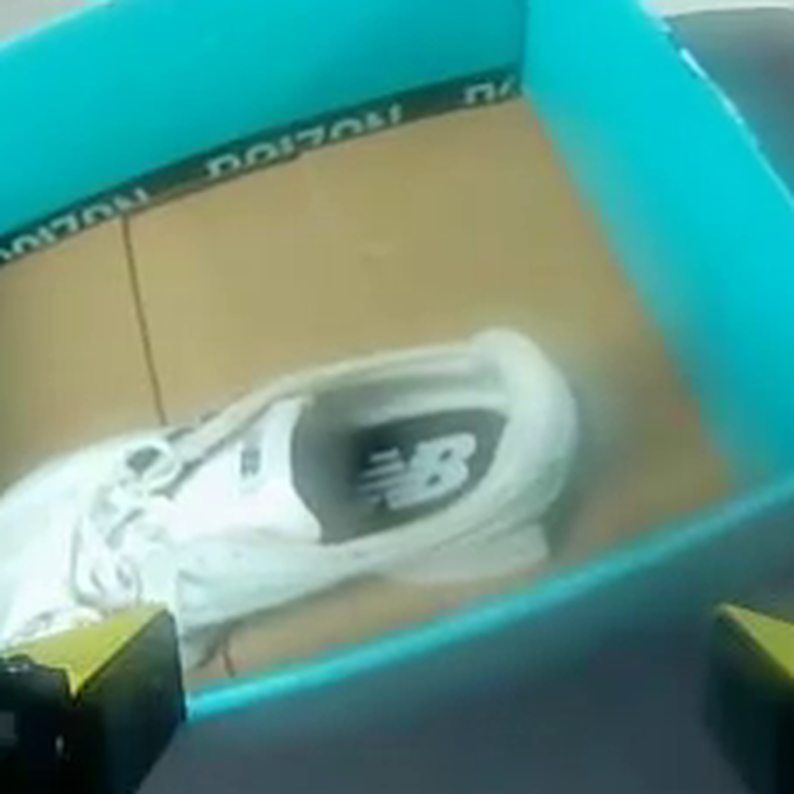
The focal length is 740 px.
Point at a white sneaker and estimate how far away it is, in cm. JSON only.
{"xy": [285, 484], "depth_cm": 22.6}
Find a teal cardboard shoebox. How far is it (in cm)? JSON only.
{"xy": [722, 257], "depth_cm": 28.2}
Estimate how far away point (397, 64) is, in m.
0.38
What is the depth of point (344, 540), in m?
0.24
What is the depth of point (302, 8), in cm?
32.2
